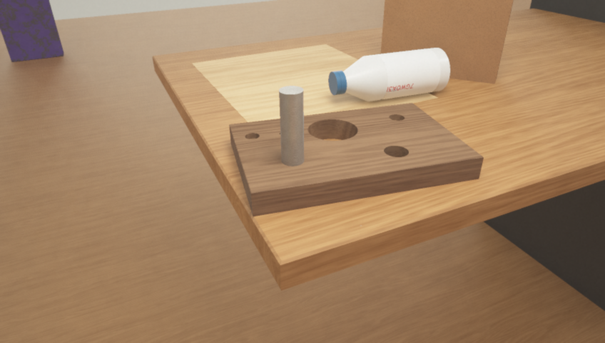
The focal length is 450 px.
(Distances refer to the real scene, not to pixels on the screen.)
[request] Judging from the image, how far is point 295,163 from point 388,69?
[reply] 0.233 meters
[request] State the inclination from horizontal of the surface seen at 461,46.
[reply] 90°
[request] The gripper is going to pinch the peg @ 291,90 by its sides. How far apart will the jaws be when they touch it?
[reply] 0.021 meters
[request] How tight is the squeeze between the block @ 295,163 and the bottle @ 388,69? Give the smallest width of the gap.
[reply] 0.049 meters
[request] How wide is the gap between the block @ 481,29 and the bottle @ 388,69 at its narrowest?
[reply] 0.040 meters
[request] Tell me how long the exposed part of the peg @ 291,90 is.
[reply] 0.068 meters
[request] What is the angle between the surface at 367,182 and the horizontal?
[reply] 90°
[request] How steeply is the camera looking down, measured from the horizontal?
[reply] 30°
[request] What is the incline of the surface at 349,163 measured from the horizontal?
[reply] 0°
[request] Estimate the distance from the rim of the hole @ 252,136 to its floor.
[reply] 0.006 meters
